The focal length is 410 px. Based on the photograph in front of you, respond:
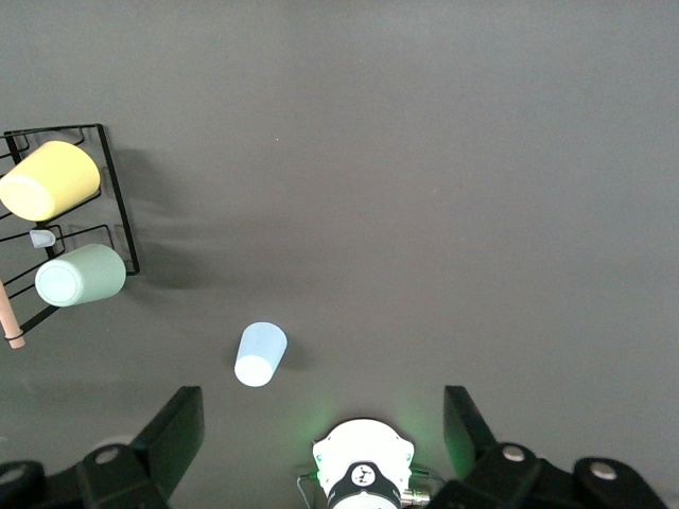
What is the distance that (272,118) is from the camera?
555 mm

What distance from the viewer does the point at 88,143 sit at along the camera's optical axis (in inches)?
22.53

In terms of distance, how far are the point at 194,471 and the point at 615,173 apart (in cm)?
90.8

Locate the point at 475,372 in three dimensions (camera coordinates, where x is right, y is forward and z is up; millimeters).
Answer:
(233, 713, -203)

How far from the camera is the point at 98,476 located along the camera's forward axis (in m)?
0.10

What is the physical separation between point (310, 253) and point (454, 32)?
1.173 ft

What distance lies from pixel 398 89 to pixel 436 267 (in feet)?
0.88

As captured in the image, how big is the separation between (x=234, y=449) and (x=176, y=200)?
493 mm

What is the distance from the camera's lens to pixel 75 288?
1.587 feet

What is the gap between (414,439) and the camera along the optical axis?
77.3 cm

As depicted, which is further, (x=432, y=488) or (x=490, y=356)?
(x=432, y=488)

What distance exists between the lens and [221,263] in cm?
64.0

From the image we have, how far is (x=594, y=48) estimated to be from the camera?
51.6 cm

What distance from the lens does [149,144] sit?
571 millimetres

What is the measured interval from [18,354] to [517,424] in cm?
90.2

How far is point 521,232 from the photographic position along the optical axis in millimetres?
613

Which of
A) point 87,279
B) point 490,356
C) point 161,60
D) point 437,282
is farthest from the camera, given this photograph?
point 490,356

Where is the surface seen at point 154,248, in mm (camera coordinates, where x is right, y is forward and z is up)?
(-290, 631, 11)

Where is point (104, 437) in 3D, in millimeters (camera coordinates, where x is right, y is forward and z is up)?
(-457, 782, -349)

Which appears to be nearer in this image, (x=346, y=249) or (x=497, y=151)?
(x=497, y=151)

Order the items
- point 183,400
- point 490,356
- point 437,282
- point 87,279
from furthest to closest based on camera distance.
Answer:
point 490,356
point 437,282
point 87,279
point 183,400

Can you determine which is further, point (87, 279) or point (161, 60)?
point (161, 60)

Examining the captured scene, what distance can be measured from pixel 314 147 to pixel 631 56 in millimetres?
424
